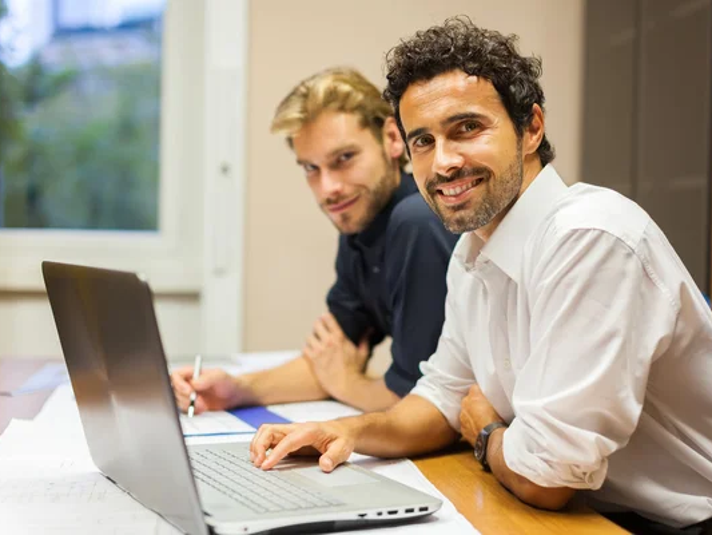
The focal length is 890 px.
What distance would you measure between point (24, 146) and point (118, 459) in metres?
2.43

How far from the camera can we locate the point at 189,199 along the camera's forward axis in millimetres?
3219

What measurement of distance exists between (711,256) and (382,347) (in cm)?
123

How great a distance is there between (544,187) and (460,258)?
16 cm

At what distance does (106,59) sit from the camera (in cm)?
321

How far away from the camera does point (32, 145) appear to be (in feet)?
10.4

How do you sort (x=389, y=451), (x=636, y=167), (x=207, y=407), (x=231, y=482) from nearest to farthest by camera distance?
1. (x=231, y=482)
2. (x=389, y=451)
3. (x=207, y=407)
4. (x=636, y=167)

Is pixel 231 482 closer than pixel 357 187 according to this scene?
Yes

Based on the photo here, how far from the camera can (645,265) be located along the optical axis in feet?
3.22

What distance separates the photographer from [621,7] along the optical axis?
284 centimetres

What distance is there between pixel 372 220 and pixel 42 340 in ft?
5.69

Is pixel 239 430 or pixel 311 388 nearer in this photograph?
pixel 239 430

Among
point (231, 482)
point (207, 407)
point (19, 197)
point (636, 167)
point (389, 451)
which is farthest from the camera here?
point (19, 197)

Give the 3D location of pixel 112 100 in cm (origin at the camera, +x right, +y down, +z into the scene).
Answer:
(-88, -60, 322)

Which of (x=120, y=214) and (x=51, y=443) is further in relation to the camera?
(x=120, y=214)

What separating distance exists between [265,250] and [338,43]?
744 mm

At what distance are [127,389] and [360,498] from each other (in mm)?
265

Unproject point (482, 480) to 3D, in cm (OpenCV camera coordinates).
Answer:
(16, 27, 111)

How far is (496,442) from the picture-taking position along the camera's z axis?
1.11m

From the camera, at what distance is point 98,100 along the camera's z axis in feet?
10.6

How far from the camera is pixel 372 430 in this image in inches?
47.3

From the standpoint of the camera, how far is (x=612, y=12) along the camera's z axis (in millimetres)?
2903

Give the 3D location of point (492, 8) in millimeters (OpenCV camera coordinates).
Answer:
(480, -910, 3110)
